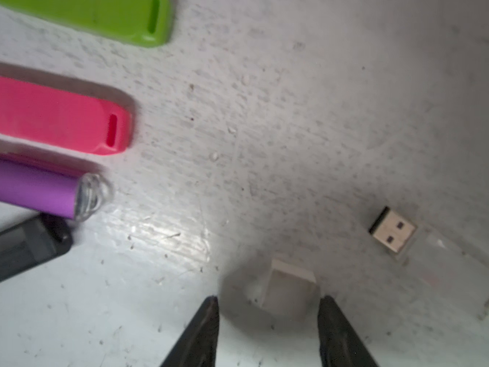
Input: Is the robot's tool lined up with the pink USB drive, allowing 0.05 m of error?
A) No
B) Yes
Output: A)
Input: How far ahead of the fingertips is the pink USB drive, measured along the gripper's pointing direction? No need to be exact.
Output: 0.02 m
